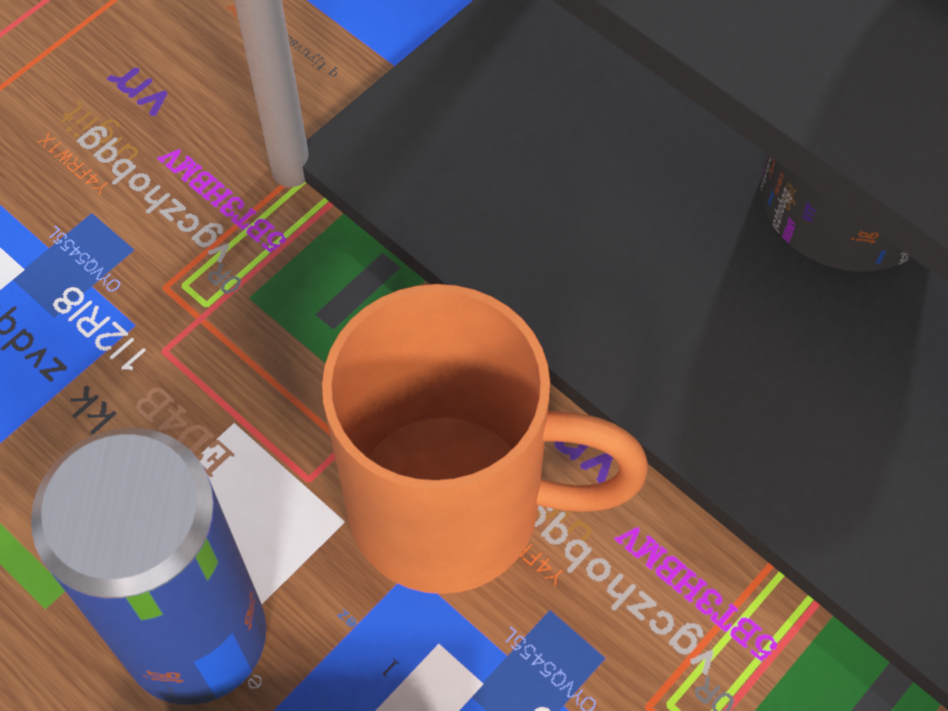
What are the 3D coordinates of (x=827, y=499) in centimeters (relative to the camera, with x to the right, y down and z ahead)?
(13.4, 5.5, 56.6)

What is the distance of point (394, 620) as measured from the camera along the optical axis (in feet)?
1.83

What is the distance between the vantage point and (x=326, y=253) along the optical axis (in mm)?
629

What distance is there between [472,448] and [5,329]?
0.20m

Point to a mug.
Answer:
(449, 420)

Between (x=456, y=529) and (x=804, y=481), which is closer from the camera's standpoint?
(x=456, y=529)

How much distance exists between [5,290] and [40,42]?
0.13 meters

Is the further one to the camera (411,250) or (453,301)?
(411,250)

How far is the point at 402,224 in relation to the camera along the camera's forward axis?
2.040 ft

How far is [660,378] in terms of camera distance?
58.9cm

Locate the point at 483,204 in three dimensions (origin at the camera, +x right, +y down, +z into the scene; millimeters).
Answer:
(4, -63, 626)

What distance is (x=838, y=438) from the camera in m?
0.58

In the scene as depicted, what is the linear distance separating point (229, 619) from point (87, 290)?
0.19 meters

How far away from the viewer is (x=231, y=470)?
585mm

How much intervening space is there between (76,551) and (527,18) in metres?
0.35

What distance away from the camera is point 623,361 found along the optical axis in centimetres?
59.3

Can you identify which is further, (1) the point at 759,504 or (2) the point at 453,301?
(1) the point at 759,504

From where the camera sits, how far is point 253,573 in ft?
1.86
